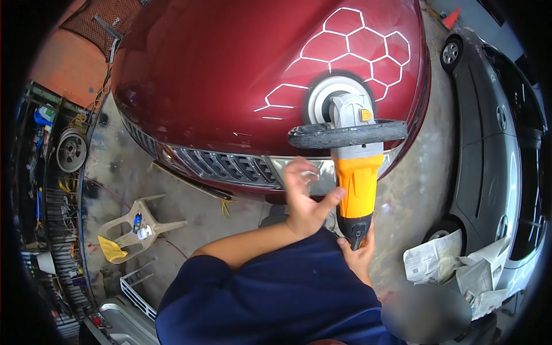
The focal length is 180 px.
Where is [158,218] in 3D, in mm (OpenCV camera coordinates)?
(-1343, 461, 1550)

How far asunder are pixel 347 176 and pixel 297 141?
0.382 feet

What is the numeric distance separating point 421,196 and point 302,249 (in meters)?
1.697

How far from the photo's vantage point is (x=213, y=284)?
0.196m

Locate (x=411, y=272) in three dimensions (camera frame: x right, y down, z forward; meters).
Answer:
(1.103, 0.826, 1.048)

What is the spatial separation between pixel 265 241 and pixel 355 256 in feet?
0.691

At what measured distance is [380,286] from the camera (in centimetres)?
131.4

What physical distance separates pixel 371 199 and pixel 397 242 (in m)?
1.441

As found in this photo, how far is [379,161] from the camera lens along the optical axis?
264 mm

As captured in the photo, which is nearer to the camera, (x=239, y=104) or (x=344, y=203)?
(x=344, y=203)

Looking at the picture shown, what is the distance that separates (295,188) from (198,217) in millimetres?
1483

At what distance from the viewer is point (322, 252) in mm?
342

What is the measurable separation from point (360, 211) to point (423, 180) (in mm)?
1638

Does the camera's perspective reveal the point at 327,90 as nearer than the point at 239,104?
Yes

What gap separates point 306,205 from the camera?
30.1 cm

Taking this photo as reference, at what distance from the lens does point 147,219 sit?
3.701 feet

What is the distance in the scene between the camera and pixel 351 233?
13.26 inches

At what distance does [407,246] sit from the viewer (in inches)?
50.42

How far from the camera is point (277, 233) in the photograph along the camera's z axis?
32.9 centimetres

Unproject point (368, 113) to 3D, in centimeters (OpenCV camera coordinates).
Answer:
(13.7, -10.0, 24.8)
